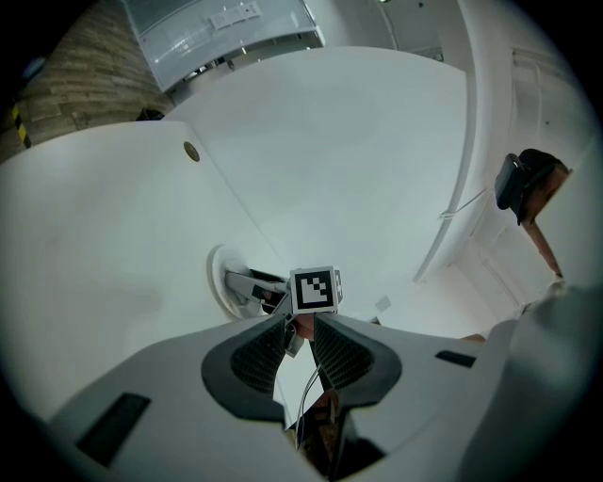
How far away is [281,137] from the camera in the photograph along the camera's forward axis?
15.44 inches

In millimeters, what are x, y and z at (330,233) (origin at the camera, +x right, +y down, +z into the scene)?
(148, -36, 711)

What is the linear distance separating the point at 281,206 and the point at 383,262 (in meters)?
0.97

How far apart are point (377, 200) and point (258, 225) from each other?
0.58m

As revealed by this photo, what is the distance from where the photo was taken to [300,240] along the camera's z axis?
27.29 inches

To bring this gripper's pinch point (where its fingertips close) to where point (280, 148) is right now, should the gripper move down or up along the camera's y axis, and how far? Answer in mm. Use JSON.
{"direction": "up", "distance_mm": 357}

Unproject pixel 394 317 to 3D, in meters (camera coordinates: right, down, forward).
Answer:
(1.314, 1.087, 1.652)

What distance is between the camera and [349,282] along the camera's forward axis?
1.13 metres

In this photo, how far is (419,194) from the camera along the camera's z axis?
68.4 cm

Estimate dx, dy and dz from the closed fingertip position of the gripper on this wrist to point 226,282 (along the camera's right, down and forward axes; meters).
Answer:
(-0.146, 0.024, 0.129)

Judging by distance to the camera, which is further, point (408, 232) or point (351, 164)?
point (408, 232)

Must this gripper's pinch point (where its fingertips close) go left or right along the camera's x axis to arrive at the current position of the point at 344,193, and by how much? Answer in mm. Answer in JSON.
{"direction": "right", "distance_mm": 178}

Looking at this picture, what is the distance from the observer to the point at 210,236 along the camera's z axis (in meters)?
0.26

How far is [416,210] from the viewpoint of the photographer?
2.517ft

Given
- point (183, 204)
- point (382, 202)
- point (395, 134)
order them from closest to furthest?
point (183, 204), point (395, 134), point (382, 202)

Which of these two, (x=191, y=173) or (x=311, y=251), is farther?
(x=311, y=251)

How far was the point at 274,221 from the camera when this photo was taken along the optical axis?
0.59m

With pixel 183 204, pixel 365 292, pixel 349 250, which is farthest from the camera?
pixel 365 292

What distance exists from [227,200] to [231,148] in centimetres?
17.1

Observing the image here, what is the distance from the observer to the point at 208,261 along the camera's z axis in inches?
8.85

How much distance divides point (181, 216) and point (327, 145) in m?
0.48

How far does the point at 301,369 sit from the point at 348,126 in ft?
2.82

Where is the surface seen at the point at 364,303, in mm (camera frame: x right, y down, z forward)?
(811, 809, 1656)

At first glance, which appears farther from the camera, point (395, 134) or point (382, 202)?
point (382, 202)

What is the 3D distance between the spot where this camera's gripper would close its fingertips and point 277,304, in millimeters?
144

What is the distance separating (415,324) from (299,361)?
2.13 meters

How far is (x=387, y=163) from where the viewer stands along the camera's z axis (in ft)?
1.72
